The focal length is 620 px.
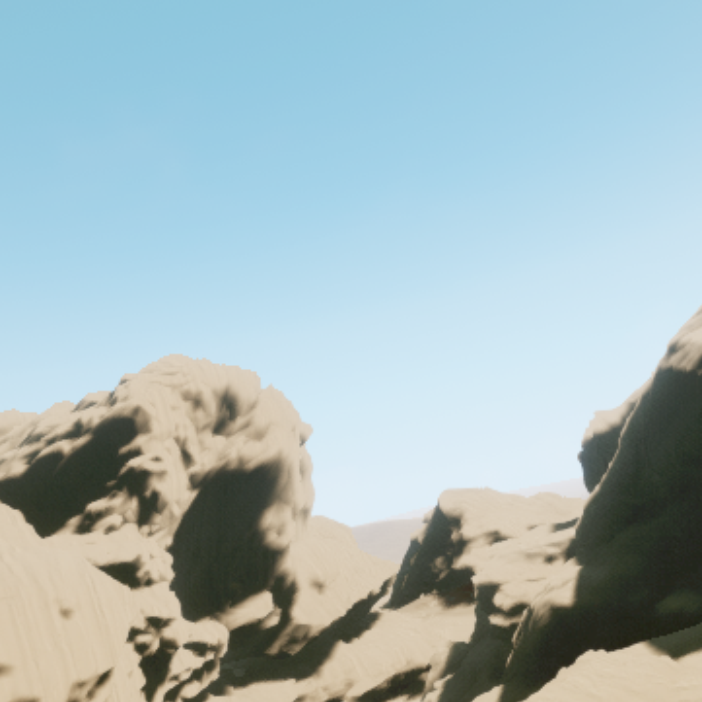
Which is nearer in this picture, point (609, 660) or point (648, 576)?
point (609, 660)

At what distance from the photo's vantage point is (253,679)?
73.7 meters

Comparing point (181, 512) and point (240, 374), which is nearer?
point (181, 512)

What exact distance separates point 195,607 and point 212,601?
8.18 ft

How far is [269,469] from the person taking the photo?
2815 inches

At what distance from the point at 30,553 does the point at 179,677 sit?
65.7 ft

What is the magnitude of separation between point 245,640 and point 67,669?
119 feet

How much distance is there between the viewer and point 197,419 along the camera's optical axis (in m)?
67.7

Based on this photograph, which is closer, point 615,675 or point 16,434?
point 615,675

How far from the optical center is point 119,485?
193 feet

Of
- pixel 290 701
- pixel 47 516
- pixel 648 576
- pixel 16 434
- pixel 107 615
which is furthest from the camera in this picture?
pixel 16 434

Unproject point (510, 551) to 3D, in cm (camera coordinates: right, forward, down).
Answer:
(1619, 5957, 2057)

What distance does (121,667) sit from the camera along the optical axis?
151ft

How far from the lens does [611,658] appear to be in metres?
31.8

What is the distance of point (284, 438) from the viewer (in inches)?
2859

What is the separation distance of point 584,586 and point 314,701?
43425 mm

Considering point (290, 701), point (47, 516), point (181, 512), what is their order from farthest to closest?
point (290, 701), point (181, 512), point (47, 516)

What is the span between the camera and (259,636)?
76.1 metres

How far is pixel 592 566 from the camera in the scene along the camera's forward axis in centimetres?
4552

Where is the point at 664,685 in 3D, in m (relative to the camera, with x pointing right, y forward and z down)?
(15.62, 27.84, 16.76)

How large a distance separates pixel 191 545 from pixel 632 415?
46.9 metres

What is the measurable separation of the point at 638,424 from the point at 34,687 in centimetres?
4793

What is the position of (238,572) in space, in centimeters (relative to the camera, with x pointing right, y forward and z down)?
(-1345, 7314, 2720)
